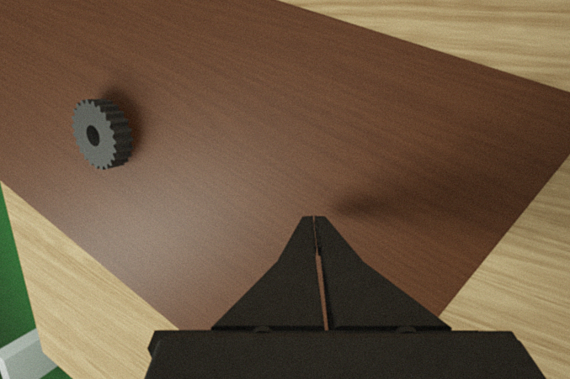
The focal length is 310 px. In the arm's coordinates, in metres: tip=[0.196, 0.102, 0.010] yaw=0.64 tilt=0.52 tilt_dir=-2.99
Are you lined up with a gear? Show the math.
Gear: pixel (109, 132)
Where the gripper would land: (318, 214)
Gap right in the image ≈ -0.126 m
Gap up in the image ≈ 0.032 m
Image right, in the arm's axes = (cos(yaw), sin(yaw)) = (cos(0.64), sin(0.64)) = (0.802, 0.597)
Image up, in the arm's axes = (-sin(yaw), cos(yaw)) = (-0.597, 0.802)
Move = gap right × image right + gap up × image up = -0.126 × (0.802, 0.597) + 0.032 × (-0.597, 0.802) = (-0.120, -0.050) m
Goal = tip + move = (0.196, 0.102) + (-0.120, -0.050) = (0.076, 0.052) m
Length of the move = √((-0.120)² + (-0.050)²) = 0.130 m
Lined up (within 0.02 m)? 0.130 ≥ 0.02, so no
